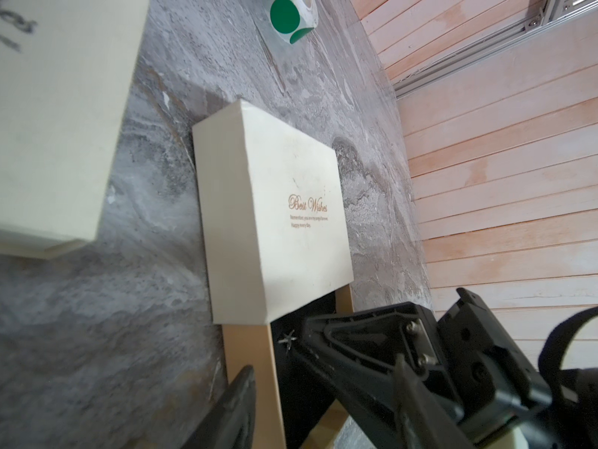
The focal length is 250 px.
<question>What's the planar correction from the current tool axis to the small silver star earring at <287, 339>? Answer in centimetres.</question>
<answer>2 cm to the left / 2 cm down</answer>
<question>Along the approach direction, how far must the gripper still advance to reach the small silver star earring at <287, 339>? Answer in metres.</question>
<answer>0.03 m</answer>
